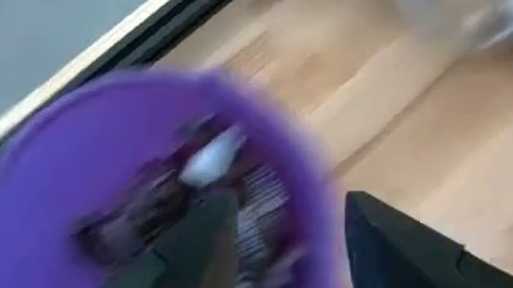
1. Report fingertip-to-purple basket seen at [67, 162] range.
14.3 cm.
